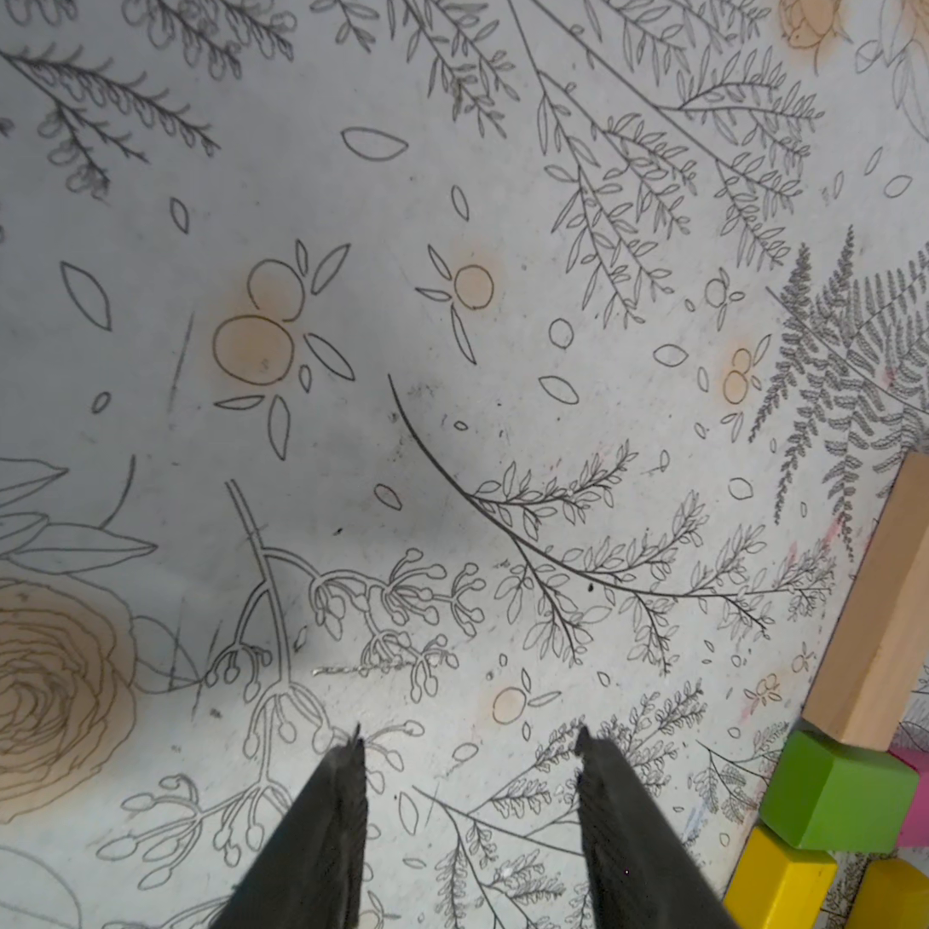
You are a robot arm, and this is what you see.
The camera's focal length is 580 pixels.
> Is the target, the long tan wooden block at (x=927, y=527), left or right of where the fingers are?
right
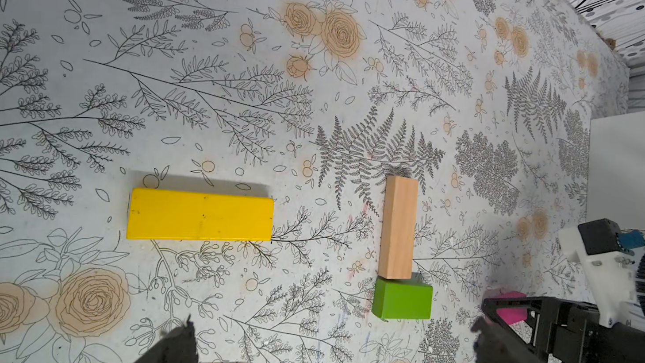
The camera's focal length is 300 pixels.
> Is the target, the green block at (x=402, y=296), left or right of where the fingers are?
right
